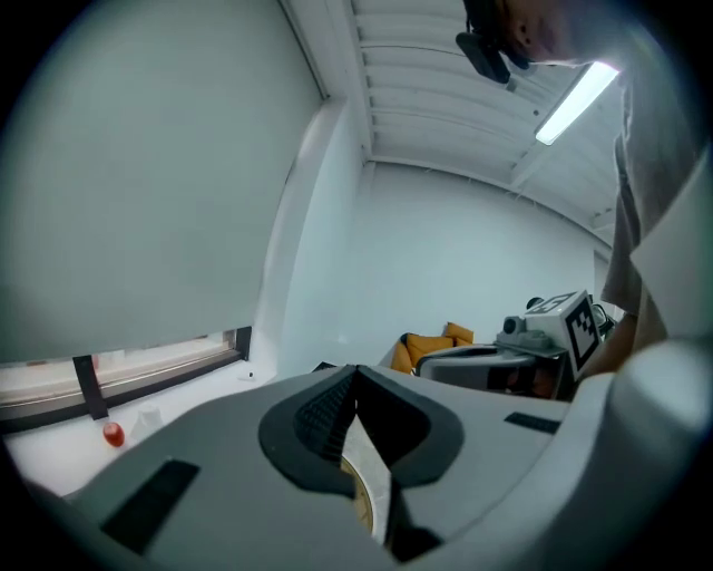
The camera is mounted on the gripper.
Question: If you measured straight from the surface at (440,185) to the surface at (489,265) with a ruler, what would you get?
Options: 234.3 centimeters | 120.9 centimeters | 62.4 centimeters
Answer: 120.9 centimeters

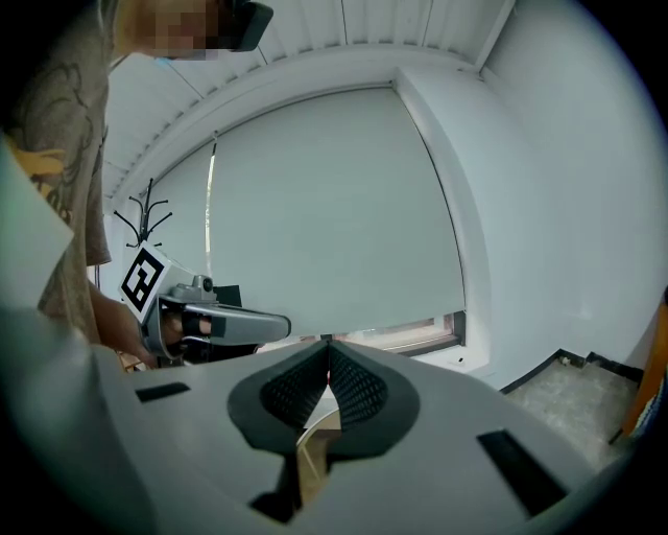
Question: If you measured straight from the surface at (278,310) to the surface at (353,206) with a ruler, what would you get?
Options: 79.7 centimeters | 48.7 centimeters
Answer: 79.7 centimeters

